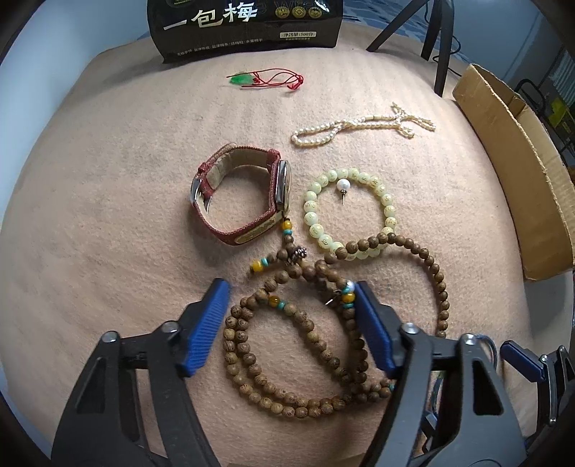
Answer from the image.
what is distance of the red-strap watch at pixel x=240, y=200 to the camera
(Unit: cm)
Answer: 13cm
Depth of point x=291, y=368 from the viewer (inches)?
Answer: 4in
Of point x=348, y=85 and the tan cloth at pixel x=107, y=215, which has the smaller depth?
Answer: The tan cloth at pixel x=107, y=215
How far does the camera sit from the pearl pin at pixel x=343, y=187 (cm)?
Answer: 13cm
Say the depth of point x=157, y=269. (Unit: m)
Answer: 0.11m
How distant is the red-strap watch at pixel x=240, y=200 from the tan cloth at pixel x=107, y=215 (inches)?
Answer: 4in
